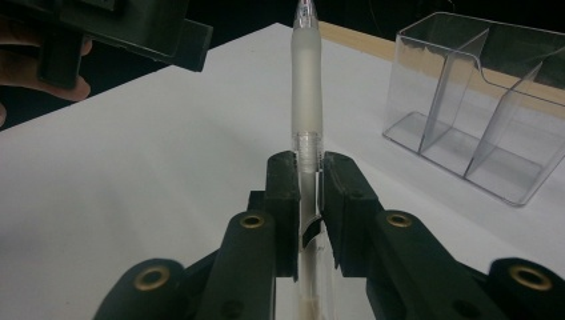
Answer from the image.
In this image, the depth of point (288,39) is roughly 48 centimeters.
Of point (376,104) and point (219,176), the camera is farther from point (376,104).
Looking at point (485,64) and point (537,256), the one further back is point (485,64).
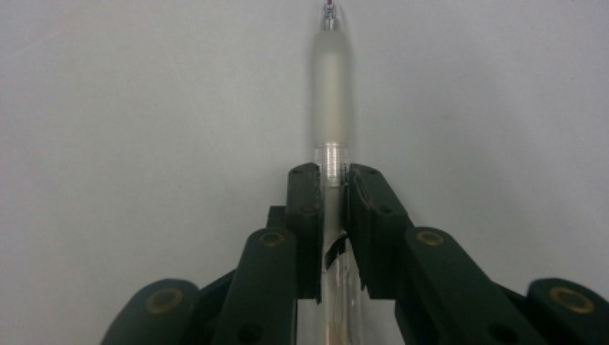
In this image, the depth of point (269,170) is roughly 11 centimeters.
